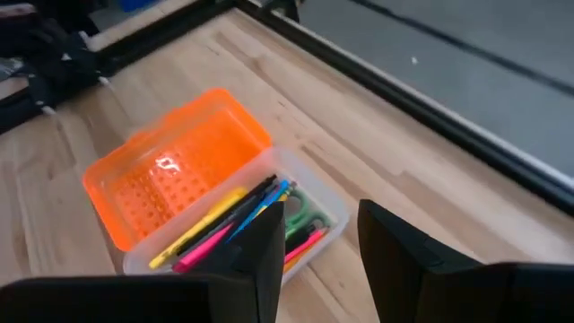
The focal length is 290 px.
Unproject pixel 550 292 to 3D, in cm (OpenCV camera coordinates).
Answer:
(3.1, 1.6, 3.5)

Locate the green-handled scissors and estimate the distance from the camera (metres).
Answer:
(300, 213), 0.317 metres

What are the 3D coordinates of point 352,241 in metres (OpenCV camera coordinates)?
(0.064, 0.084, 0.307)

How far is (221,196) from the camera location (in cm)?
33.8

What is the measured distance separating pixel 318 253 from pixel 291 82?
0.280 meters

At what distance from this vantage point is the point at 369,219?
3.44 inches

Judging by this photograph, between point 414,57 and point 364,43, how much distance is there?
34.2 centimetres

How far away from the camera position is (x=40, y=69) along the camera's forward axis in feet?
1.628

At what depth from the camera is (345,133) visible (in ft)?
1.289

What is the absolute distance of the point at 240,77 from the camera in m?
0.496

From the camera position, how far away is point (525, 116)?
4.625ft

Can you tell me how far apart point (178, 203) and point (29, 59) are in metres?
0.396

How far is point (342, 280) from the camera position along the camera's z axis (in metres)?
0.288

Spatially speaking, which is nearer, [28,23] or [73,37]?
[28,23]

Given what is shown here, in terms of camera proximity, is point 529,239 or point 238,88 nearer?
point 529,239

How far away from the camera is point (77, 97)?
53.6 cm

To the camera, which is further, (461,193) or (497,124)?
(497,124)

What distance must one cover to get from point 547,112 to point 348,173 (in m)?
1.592
